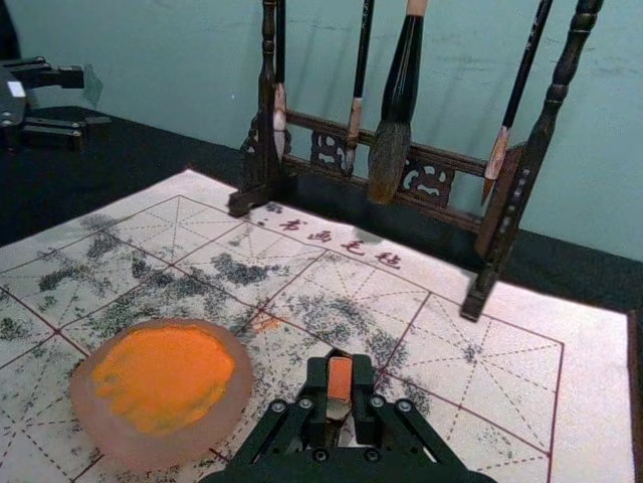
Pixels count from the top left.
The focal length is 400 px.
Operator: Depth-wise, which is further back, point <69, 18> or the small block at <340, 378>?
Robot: It's point <69, 18>.
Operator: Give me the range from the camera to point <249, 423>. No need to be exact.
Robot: The depth is 22 centimeters.
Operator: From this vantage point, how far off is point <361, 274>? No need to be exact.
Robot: The depth is 34 centimeters.
